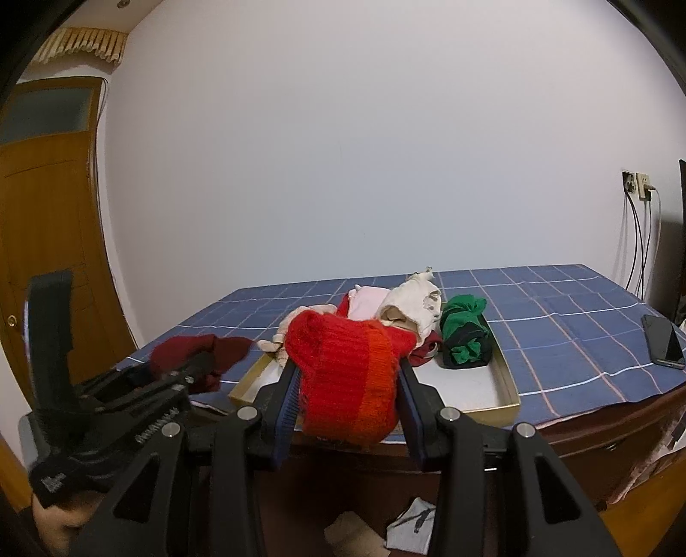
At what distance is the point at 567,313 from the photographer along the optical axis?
0.332 meters

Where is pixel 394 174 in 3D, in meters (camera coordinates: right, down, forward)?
(0.128, -0.319, 0.636)

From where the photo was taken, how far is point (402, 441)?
0.209m

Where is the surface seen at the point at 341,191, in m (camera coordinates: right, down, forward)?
(-0.012, -0.288, 0.692)

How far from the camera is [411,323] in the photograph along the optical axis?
0.936ft

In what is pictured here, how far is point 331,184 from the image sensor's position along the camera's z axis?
2.267 ft

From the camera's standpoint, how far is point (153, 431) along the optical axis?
0.092 meters

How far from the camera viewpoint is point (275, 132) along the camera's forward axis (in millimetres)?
669

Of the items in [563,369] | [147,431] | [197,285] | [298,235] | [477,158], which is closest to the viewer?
[147,431]

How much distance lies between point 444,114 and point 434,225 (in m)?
0.314

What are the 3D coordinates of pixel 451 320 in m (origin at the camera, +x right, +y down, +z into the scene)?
(0.133, 0.032, 0.314)

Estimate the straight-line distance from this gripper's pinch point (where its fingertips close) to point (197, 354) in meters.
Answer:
0.123

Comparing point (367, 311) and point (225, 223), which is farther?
point (225, 223)

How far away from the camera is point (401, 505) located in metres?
0.256

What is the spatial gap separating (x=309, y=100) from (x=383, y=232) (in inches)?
17.98

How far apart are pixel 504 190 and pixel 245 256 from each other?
0.828 metres

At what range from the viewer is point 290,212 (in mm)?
755

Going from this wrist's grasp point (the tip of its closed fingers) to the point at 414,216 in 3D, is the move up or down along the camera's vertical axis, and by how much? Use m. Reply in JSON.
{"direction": "up", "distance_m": 0.245}

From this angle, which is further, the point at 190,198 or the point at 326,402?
the point at 190,198

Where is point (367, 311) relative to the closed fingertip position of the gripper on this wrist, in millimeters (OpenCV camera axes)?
(28, -15, 220)

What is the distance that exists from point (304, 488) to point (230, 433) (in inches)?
13.43

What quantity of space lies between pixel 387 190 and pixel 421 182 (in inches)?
3.69

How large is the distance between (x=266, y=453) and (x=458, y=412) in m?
0.058

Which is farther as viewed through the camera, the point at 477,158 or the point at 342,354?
the point at 477,158

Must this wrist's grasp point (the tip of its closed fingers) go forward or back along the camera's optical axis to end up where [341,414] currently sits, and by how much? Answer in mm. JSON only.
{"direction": "back", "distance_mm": 40}

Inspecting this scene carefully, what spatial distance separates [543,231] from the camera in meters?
0.564

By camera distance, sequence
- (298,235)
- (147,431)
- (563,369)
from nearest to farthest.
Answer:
(147,431) < (563,369) < (298,235)
